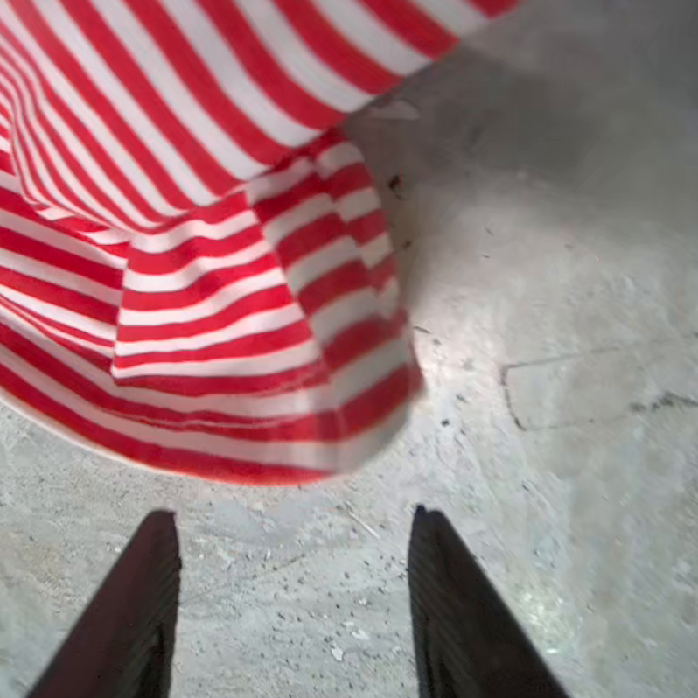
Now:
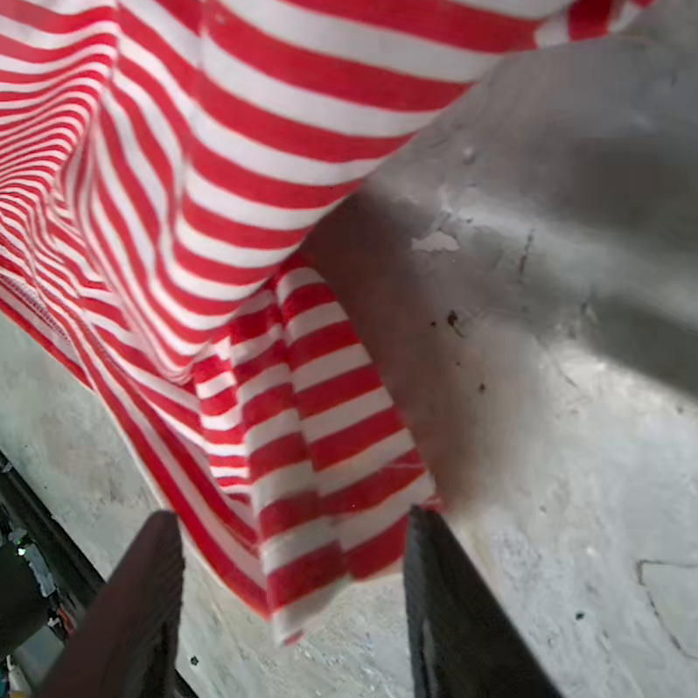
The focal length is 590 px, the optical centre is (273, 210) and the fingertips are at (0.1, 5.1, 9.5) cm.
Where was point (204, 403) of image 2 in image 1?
[158, 293]
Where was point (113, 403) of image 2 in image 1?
out of view
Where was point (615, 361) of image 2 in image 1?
[531, 213]
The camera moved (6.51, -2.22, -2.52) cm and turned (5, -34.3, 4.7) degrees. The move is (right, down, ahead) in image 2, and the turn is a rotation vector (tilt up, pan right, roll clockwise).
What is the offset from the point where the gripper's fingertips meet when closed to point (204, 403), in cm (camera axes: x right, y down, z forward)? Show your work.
Match in image 1: (158, 293)
Lens distortion: small
With the camera's turn undone = (158, 293) rotated by (-5, 34.3, -4.7) degrees = (538, 350)
Disparity in x = 538 - 204 = 334 px
Pixels from centre = 538 - 273 = 265 px
Depth = (focal length · move right - pixels from centre · move ahead) / disparity = (590 · 6.51 - 265 · (-2.52)) / 334 = (3840.9 - (-667.8)) / 334 = 4508.7 / 334 = 13.5 cm
Right of the camera ≈ -1.6 cm
Down from the camera ≈ 4.1 cm
From the fingertips = (right, down, depth) - fingertips = (-1.6, 4.1, 13.5) - (0.1, 5.1, 9.5) = (-1.7, -1.0, 4.0) cm
Is that point where the fingertips would close? no
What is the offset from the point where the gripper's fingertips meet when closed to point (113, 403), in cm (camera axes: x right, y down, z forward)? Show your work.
Match in image 1: out of view, so can't triangulate
Estimated depth ≈ 20.5 cm
Right of the camera ≈ -5.6 cm
Down from the camera ≈ 6.3 cm
From the fingertips = (right, down, depth) - fingertips = (-5.6, 6.3, 20.5) - (0.1, 5.1, 9.5) = (-5.7, 1.2, 11.0) cm
Is that point where the fingertips would close? no
